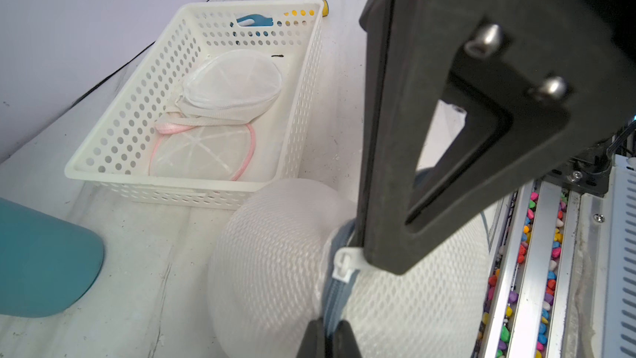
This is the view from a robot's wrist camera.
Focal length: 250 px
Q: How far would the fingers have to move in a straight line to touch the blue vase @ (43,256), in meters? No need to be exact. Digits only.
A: 0.33
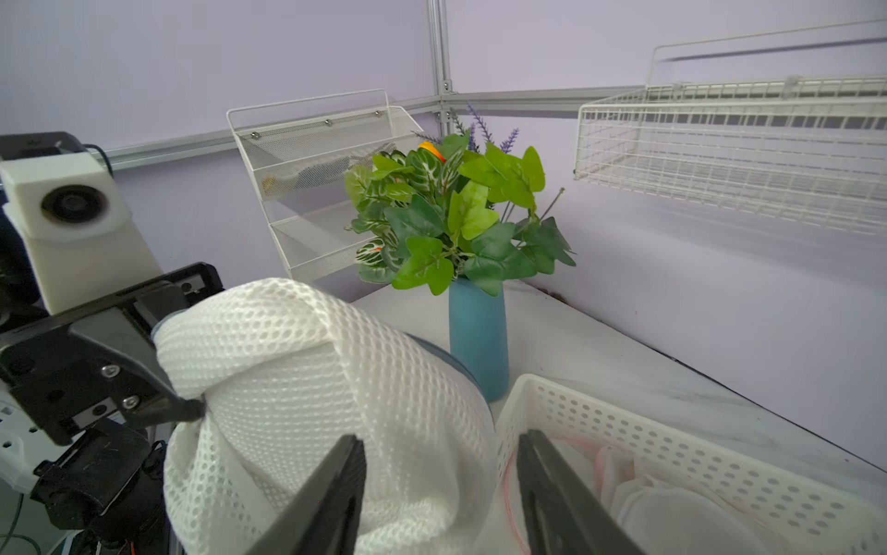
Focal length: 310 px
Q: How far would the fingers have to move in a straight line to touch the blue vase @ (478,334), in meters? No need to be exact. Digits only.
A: 0.36
